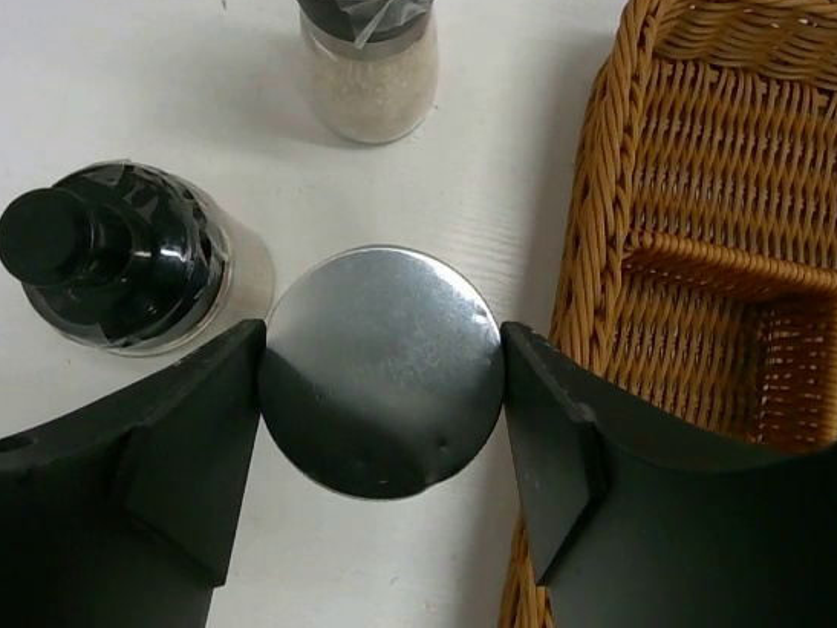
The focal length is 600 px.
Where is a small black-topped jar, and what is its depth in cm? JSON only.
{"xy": [115, 251], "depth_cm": 15.6}
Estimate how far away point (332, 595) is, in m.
0.27
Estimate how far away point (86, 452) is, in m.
0.07
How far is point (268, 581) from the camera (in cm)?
26.9
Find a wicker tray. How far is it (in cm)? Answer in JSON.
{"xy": [730, 279], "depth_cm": 24.7}
